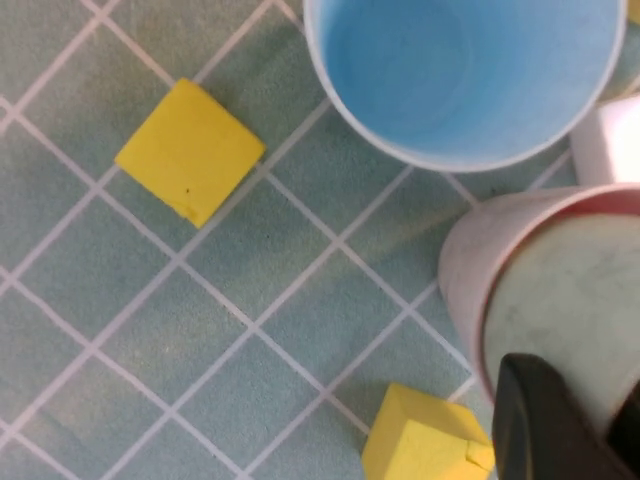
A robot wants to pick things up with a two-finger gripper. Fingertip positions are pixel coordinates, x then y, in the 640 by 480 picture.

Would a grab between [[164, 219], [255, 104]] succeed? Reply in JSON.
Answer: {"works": false, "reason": "blocked"}

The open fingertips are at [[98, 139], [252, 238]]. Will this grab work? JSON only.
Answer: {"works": true}

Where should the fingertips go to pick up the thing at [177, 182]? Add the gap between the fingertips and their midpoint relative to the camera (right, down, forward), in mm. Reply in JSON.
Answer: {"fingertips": [[155, 52], [254, 251]], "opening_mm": 80, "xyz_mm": [-43, -35, 226]}

